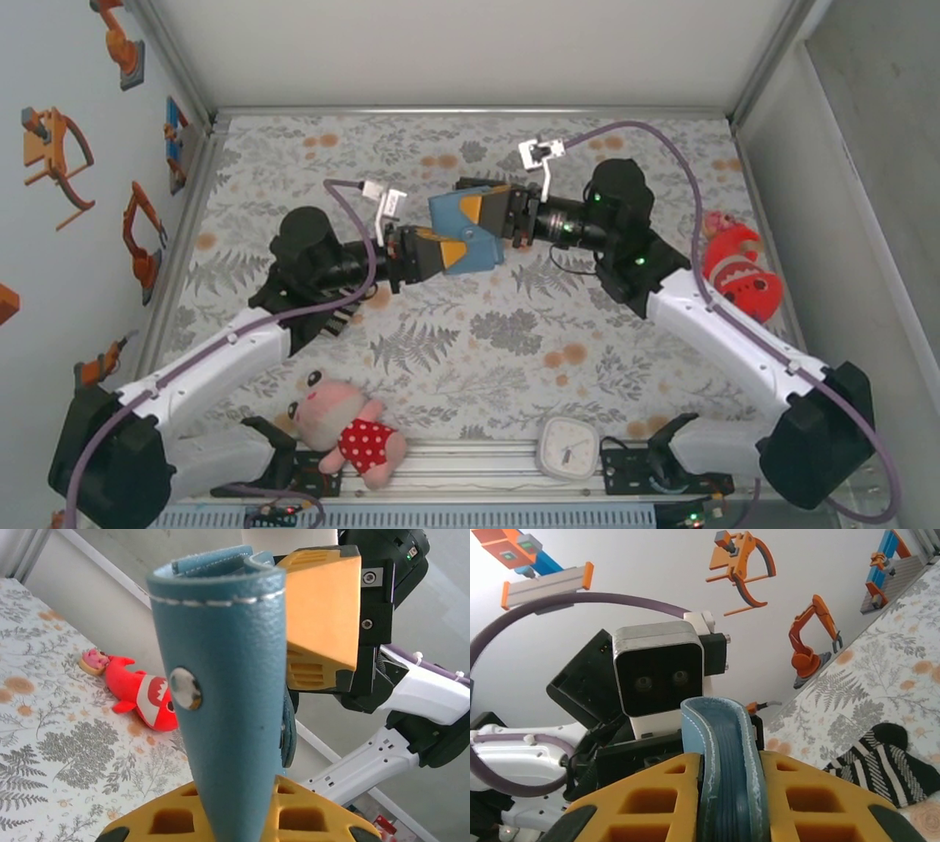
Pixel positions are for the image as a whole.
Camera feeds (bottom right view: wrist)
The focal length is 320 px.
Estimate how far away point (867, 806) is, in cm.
6.2
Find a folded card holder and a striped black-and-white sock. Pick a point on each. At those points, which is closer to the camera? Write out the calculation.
Folded card holder: at (716, 718), depth: about 10.5 cm
Striped black-and-white sock: at (882, 771), depth: about 42.8 cm
Comparison: 10.5 < 42.8
Closer: folded card holder
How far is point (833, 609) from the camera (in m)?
0.761
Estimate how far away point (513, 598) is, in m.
0.617
